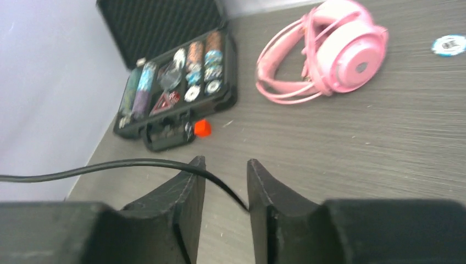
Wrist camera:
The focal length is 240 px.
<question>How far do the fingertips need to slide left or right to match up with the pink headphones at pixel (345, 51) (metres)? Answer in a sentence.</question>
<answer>The lateral move that lines the hand up with the pink headphones at pixel (345, 51) is 0.167 m to the right.</answer>
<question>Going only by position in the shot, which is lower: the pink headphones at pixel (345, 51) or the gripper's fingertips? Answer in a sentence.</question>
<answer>The gripper's fingertips are lower in the shot.</answer>
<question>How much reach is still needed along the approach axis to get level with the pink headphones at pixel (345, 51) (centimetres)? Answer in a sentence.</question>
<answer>The gripper's remaining advance to be level with the pink headphones at pixel (345, 51) is 22.1 cm.</answer>
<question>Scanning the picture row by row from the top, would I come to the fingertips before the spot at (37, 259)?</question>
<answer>Yes.</answer>
